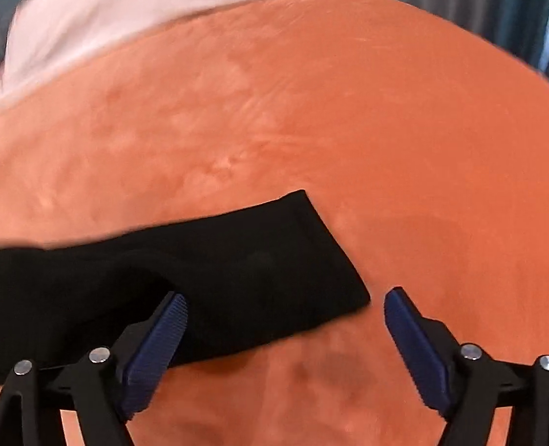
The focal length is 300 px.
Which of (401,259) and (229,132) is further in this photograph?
(229,132)

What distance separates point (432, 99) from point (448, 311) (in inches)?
10.88

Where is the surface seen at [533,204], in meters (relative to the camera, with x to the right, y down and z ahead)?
(0.258, -0.015, 0.217)

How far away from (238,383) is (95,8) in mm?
1054

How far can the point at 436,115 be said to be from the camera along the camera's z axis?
11.90 inches

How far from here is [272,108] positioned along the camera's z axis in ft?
1.118

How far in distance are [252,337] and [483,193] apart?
236 millimetres

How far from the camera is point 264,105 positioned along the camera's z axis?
0.347 m

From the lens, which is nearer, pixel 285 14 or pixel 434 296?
pixel 434 296

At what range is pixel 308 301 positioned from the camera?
0.188m

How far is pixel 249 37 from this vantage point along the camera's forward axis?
0.516 meters

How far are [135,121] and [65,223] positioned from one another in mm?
178

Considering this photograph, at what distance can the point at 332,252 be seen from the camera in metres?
0.206

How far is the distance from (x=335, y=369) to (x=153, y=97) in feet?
1.425

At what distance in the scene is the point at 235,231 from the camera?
8.95 inches

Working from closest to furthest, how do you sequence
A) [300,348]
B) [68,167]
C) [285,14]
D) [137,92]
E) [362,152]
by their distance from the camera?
[300,348], [362,152], [68,167], [137,92], [285,14]

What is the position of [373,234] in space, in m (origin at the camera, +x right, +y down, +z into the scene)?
(0.075, 0.009, 0.221)

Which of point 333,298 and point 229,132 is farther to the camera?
point 229,132

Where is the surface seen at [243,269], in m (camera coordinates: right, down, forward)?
(-0.022, 0.032, 0.206)

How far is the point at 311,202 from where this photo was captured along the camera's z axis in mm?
250

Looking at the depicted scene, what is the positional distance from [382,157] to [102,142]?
356mm

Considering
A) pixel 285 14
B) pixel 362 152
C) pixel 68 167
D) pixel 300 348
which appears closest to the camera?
pixel 300 348

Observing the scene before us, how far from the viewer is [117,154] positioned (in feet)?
1.089
